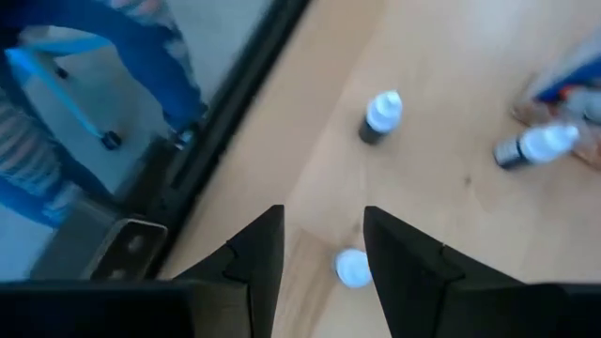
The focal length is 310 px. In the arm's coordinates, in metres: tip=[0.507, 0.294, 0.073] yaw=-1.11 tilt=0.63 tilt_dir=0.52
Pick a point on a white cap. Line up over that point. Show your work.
White cap: pixel (351, 264)
Where the gripper would land: (322, 233)
Gap right in the image ≈ 0.012 m
Gap up in the image ≈ -0.016 m
Image right, in the arm's axes = (cos(yaw), sin(yaw)) = (cos(-1.11), sin(-1.11)) = (0.445, -0.896)
Image up, in the arm's axes = (-sin(yaw), cos(yaw)) = (0.896, 0.445)
Move = gap right × image right + gap up × image up = 0.012 × (0.445, -0.896) + (-0.016) × (0.896, 0.445) = (-0.009, -0.018) m
New position = tip + move = (0.507, 0.294) + (-0.009, -0.018) = (0.498, 0.276) m
Distance to move = √((-0.009)² + (-0.018)²) = 0.02012 m
Lined up before moving (within 0.02 m)? 0.02012 ≥ 0.02, so no
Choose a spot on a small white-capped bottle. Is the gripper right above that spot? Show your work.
Small white-capped bottle: pixel (385, 108)
Where the gripper would land: (322, 233)
Gap right in the image ≈ 0.033 m
Gap up in the image ≈ 0.063 m
Image right, in the arm's axes = (cos(yaw), sin(yaw)) = (cos(-1.11), sin(-1.11)) = (0.445, -0.896)
Image up, in the arm's axes = (-sin(yaw), cos(yaw)) = (0.896, 0.445)
Move = gap right × image right + gap up × image up = 0.033 × (0.445, -0.896) + 0.063 × (0.896, 0.445) = (0.071, -0.002) m
New position = tip + move = (0.507, 0.294) + (0.071, -0.002) = (0.578, 0.292) m
Distance to move = √(0.071² + (-0.002)²) = 0.071 m
Lined up (within 0.02 m)? 0.071 ≥ 0.02, so no
